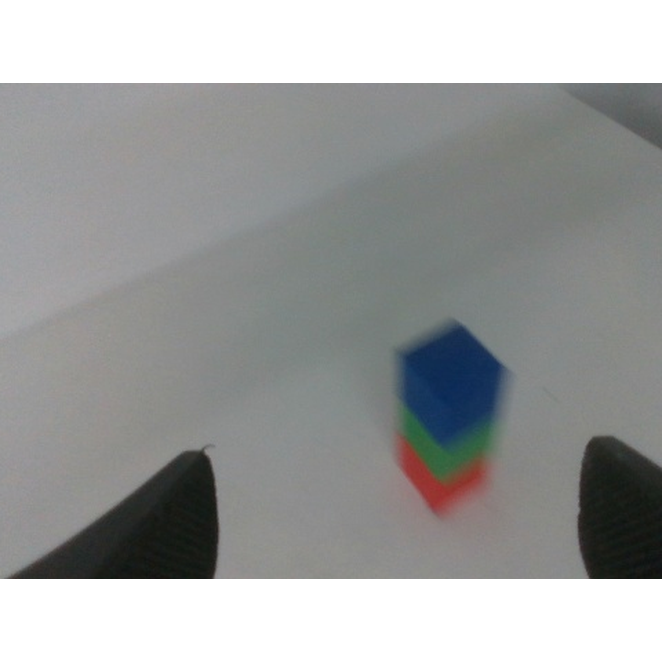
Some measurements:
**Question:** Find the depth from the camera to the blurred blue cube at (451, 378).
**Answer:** ~15.5 inches

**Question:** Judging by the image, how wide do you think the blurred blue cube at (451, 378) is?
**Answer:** ~2.8 inches

